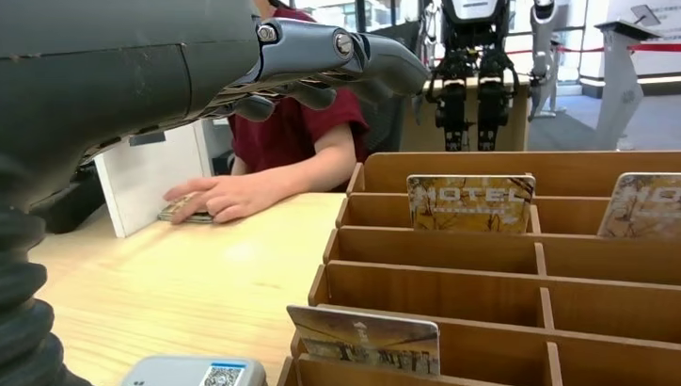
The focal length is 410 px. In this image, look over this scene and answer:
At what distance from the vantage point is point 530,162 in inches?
8.20

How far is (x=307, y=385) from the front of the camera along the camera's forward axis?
156mm

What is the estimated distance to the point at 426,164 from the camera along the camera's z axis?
22.5 cm

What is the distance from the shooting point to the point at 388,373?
0.143 meters
